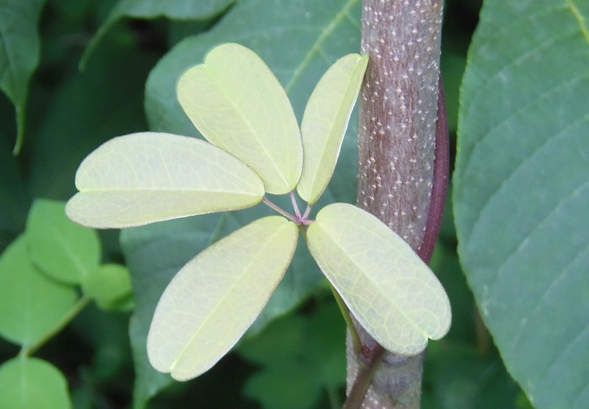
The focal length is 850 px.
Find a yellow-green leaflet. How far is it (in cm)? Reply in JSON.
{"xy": [160, 181], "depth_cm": 19.3}
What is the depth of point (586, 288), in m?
0.241
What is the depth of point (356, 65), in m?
0.206
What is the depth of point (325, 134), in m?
0.204
